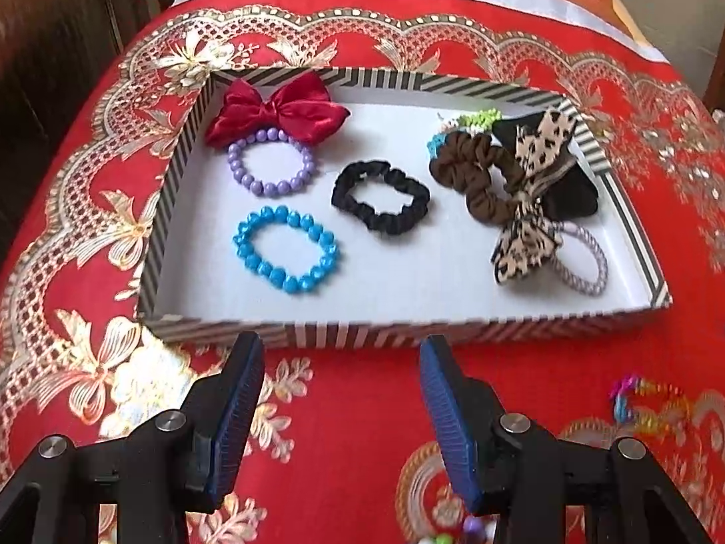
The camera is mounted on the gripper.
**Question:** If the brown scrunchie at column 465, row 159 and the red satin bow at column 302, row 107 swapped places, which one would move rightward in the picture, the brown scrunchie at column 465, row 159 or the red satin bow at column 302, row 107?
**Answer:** the red satin bow

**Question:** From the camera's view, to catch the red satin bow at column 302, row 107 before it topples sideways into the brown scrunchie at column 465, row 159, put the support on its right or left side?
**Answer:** right

